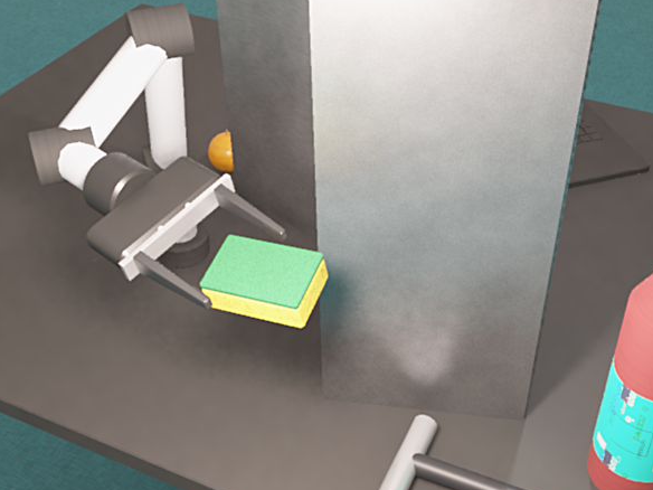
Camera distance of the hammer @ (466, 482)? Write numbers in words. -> ninety-two centimetres
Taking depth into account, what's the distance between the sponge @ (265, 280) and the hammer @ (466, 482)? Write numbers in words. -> thirty-three centimetres
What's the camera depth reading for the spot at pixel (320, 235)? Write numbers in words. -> eighty-nine centimetres
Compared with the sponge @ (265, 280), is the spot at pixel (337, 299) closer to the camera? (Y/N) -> N
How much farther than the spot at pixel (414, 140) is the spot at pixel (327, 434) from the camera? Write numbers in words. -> twenty centimetres
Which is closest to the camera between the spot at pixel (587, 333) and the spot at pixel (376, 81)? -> the spot at pixel (376, 81)
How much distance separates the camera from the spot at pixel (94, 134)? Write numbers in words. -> ninety-two centimetres
